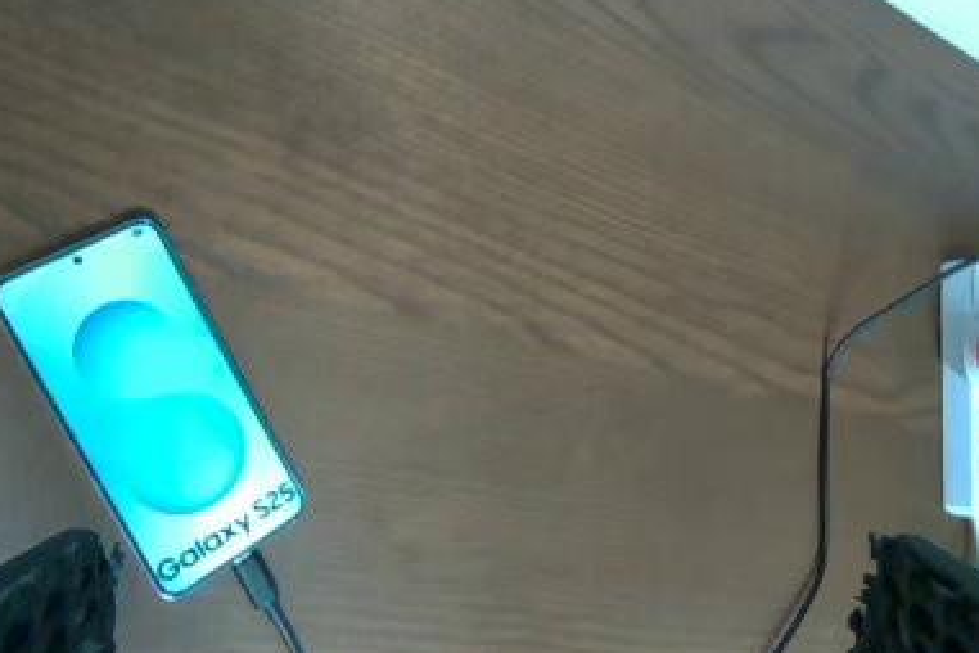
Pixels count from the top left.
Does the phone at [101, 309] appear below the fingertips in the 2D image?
no
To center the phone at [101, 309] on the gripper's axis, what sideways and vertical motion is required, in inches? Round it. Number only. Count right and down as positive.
[-6, 3]
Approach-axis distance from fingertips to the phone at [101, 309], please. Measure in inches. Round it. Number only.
9
